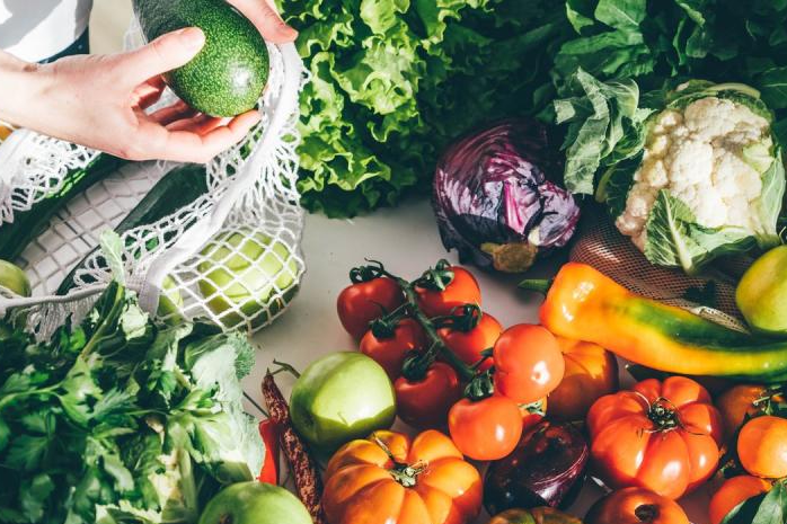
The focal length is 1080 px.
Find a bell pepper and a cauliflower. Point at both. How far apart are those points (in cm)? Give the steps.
Bell pepper: at (669, 332), depth ≈ 75.1 cm
Cauliflower: at (700, 178), depth ≈ 76.2 cm
Offset across the image ≈ 11.2 cm
Depth offset = 76.2 - 75.1 = 1.1 cm
Straight-line distance = √(offset across the image² + depth offset²) = √(11.2² + 1.1²) = 11.3 cm
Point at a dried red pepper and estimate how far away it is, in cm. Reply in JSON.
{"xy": [295, 455], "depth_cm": 71.4}
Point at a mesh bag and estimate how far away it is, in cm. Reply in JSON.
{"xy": [161, 255], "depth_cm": 71.7}
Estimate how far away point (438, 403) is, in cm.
73.2
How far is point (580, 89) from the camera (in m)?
0.776
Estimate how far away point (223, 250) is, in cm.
76.3
